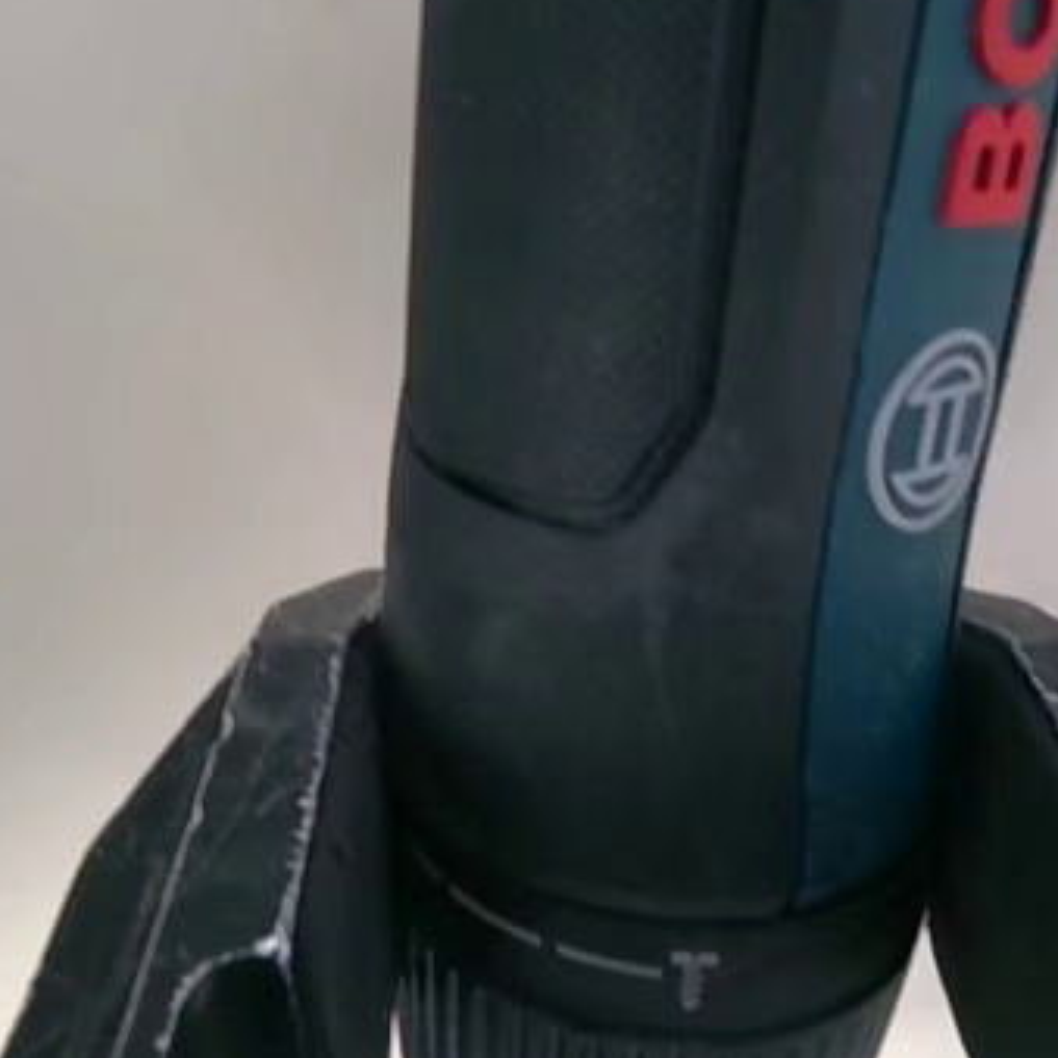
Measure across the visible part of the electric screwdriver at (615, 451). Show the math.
Physical span ≈ 3.3 cm
Edge pixels: (398, 437), (977, 476)
Span in pixels = √((977 − 398)² + (476 − 437)²) = 580 px
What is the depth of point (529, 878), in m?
0.072
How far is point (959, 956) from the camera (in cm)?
8.0
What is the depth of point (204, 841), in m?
0.062
